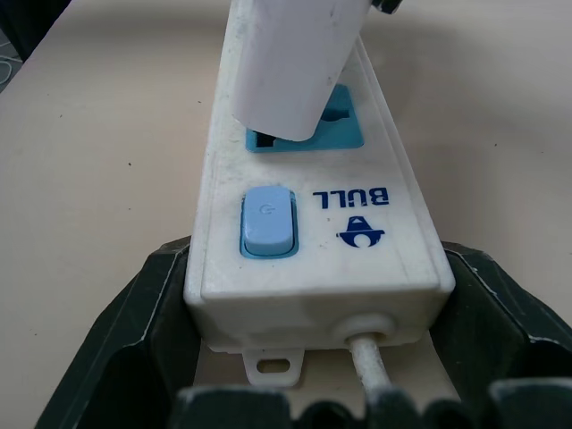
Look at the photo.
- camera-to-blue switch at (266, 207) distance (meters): 0.078
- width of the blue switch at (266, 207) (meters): 0.011
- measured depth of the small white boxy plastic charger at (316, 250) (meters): 0.074
